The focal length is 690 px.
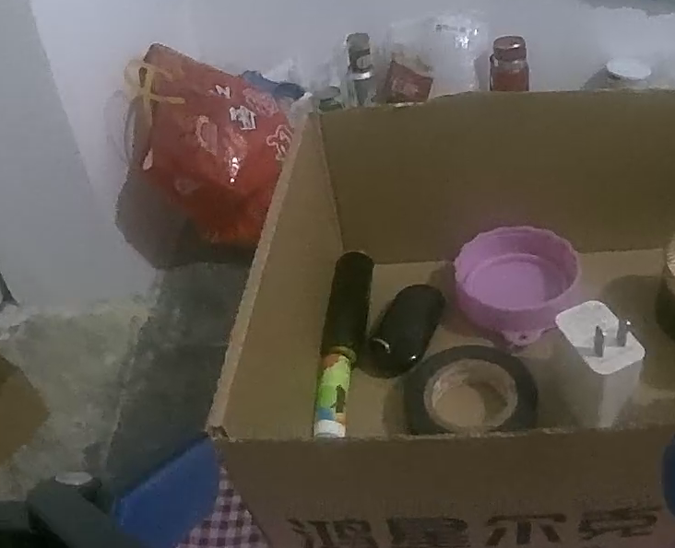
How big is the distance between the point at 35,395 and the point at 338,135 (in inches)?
34.49

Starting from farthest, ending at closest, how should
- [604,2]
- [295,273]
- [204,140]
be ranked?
[604,2]
[204,140]
[295,273]

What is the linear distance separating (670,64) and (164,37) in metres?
1.12

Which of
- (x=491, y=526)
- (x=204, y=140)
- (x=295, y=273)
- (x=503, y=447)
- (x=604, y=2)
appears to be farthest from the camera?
(x=604, y=2)

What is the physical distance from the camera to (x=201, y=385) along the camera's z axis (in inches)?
42.62

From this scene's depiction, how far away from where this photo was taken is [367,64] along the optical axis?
4.615ft

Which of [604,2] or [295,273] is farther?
[604,2]

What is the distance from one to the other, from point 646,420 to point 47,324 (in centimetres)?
118.6

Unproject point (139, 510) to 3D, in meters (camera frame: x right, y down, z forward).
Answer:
(-0.034, 0.038, 0.106)

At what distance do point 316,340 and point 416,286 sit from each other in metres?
0.07

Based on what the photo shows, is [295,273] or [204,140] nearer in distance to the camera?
[295,273]

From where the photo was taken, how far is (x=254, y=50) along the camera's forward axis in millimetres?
1515

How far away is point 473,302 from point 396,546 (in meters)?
0.16

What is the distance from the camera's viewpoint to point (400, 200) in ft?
1.36

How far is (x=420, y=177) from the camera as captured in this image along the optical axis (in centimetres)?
40.4

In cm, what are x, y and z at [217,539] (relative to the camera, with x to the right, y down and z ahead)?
(-6.1, 12.6, 31.0)

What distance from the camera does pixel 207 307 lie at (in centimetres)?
122.3

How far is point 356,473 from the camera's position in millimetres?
231

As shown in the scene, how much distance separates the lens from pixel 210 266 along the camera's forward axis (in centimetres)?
131.8

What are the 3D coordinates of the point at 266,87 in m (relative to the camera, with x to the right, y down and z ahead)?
(-0.154, -0.386, 1.396)

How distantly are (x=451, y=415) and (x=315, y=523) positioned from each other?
0.11 metres

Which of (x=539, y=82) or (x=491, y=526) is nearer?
(x=491, y=526)

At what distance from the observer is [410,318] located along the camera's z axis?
0.39 meters
